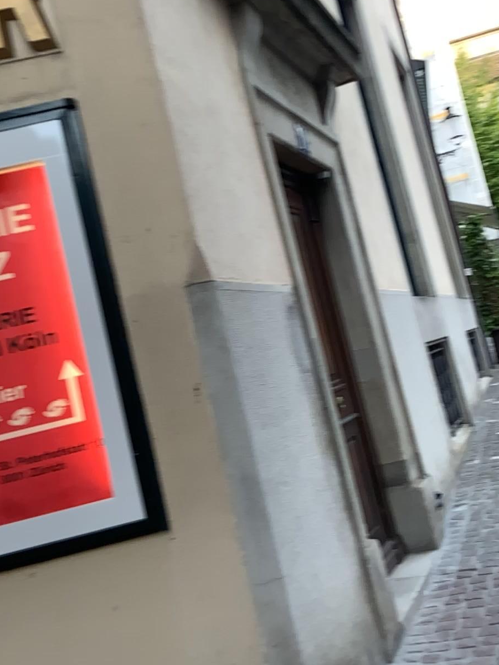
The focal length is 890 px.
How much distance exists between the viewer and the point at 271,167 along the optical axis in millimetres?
4256

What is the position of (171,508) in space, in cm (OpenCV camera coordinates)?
(-25, 56, 287)

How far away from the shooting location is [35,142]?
289cm

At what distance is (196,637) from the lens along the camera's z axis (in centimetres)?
286

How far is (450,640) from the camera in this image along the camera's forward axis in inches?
151

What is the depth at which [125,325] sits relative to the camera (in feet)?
9.52

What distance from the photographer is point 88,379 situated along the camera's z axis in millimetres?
2882

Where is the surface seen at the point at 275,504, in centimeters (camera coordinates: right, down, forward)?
(9, 59, 313)

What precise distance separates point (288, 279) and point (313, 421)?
0.62 meters

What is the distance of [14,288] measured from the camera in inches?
117

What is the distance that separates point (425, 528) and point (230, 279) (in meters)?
2.36

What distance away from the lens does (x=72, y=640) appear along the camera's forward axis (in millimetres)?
2840

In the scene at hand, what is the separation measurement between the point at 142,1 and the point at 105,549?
1850 mm

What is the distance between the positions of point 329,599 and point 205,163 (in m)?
1.67

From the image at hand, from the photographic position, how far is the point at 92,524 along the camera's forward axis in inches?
111

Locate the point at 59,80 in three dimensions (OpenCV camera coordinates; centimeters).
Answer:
(-64, -85, 294)
